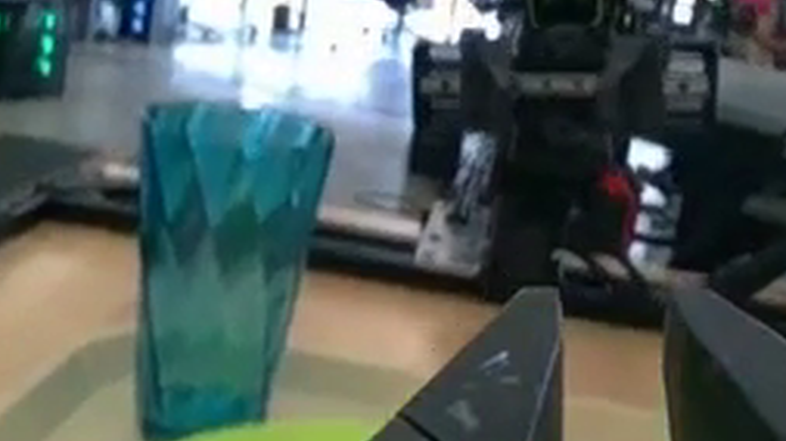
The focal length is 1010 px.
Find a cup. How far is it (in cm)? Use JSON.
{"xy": [237, 163], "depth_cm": 46.1}
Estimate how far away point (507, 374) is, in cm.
8.3
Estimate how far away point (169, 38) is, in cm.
553.0
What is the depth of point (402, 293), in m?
0.751
